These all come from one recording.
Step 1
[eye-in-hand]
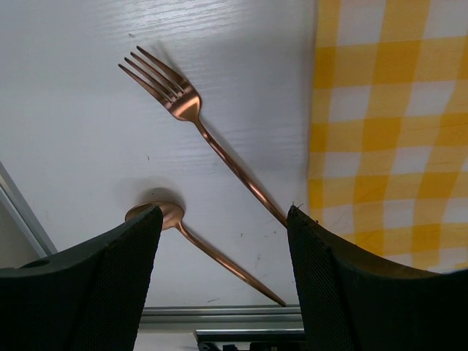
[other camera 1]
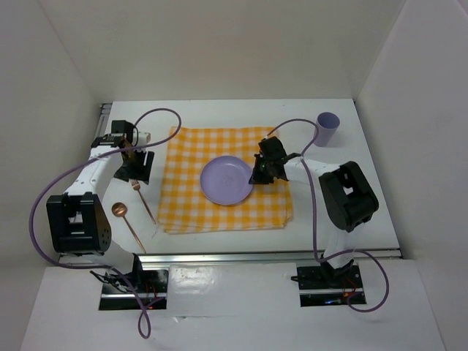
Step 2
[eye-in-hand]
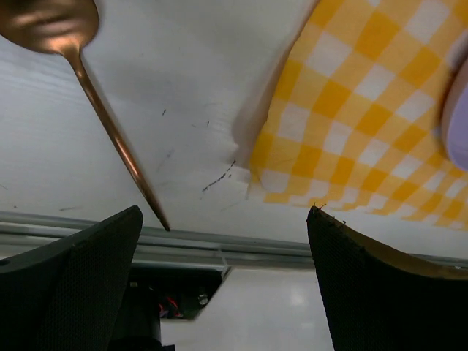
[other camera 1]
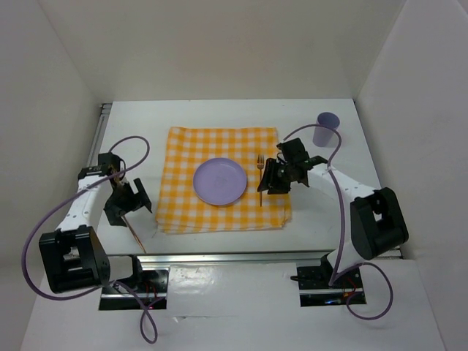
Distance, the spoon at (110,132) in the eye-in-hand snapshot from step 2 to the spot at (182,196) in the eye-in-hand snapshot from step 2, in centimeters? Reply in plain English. It comes to 8.2 cm.
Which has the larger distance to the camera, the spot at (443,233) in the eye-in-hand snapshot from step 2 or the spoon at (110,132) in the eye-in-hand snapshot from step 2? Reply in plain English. Probably the spot at (443,233) in the eye-in-hand snapshot from step 2.
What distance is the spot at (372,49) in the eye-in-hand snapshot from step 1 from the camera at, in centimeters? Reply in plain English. Looks like 17.5 cm.
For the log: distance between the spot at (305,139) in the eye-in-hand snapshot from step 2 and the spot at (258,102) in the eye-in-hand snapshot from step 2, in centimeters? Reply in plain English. Looks like 4.5 cm.
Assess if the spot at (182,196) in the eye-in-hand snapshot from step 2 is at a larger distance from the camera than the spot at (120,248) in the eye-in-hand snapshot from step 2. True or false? True
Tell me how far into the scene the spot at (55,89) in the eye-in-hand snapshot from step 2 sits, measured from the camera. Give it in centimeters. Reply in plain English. It's 16.8 cm away.
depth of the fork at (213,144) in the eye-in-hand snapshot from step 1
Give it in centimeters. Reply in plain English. Approximately 22.4 cm.
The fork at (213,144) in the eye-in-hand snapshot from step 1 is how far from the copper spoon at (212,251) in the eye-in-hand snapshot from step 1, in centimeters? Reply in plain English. It's about 12.1 cm.
